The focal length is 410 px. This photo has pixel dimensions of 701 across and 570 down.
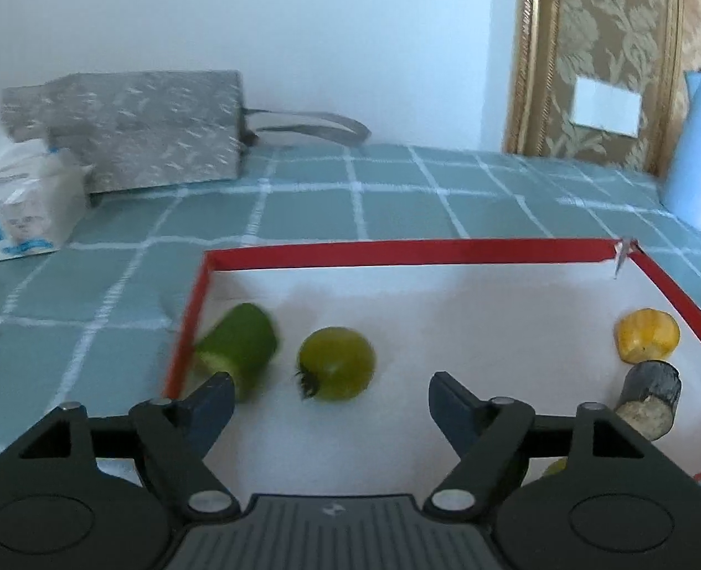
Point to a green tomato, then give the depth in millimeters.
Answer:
[336, 370], 174 millimeters

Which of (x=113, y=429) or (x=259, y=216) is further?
(x=259, y=216)

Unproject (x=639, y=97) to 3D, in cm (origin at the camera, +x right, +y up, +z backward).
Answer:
(56.8, 36.1, -60.0)

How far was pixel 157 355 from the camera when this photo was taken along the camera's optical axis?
209 mm

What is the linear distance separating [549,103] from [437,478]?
0.670 meters

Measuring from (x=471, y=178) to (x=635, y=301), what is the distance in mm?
254

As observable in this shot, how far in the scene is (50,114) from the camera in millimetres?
327

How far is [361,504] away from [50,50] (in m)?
0.862

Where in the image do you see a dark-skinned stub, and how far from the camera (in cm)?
[648, 405], 15.6 cm

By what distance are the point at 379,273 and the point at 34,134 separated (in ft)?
1.240

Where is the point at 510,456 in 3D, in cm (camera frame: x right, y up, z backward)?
(3.2, -3.4, -7.3)

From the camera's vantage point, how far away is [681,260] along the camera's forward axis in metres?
0.342

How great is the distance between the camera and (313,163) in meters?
0.473

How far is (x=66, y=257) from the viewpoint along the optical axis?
28.9 cm

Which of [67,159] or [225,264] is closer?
[225,264]

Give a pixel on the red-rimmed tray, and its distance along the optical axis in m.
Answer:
[409, 250], 0.261 m

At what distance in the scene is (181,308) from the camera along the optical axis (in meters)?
0.245

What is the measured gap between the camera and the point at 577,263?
0.284 m

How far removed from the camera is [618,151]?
66.2cm

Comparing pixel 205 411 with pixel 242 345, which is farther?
pixel 242 345
